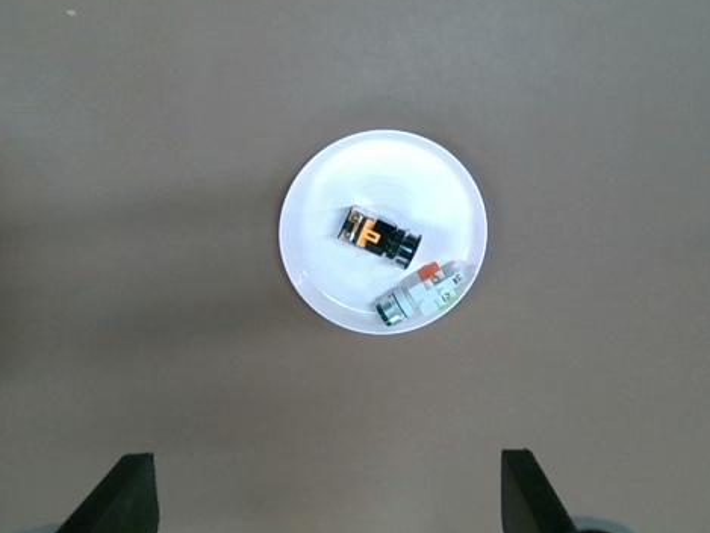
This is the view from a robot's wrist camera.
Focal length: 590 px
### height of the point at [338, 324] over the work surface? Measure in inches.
0.7in

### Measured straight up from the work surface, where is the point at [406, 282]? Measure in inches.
0.7in

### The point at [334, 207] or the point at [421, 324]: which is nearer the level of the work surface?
the point at [334, 207]

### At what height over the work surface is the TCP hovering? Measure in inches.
14.9in

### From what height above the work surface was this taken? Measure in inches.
20.7in

